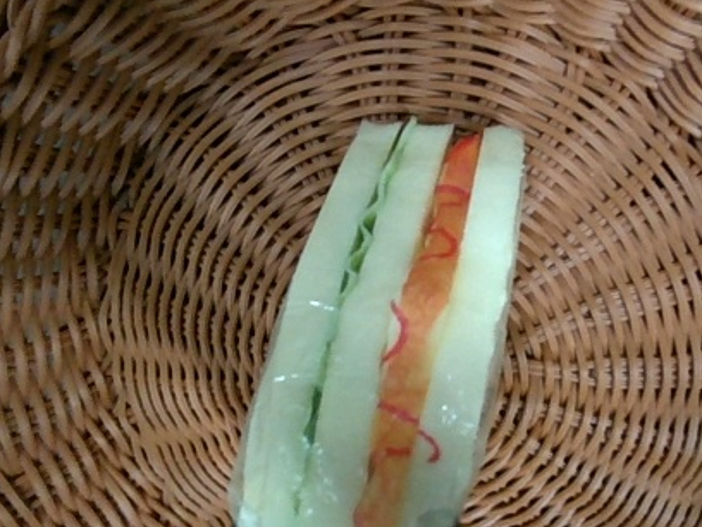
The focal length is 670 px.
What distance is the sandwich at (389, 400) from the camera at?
0.142 meters.
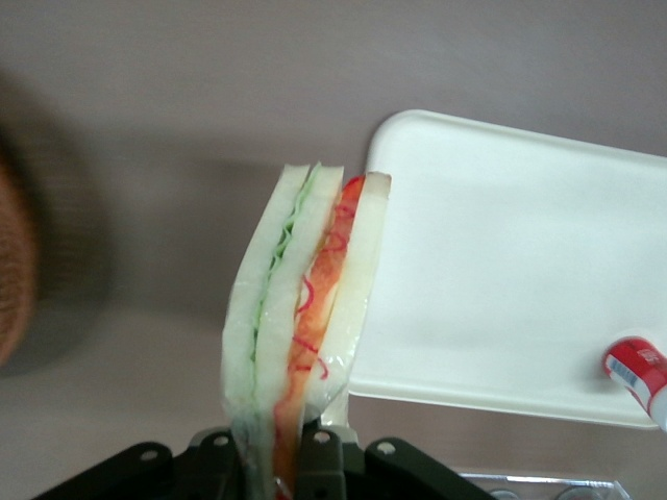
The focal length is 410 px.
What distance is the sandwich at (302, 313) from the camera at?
0.125 meters.
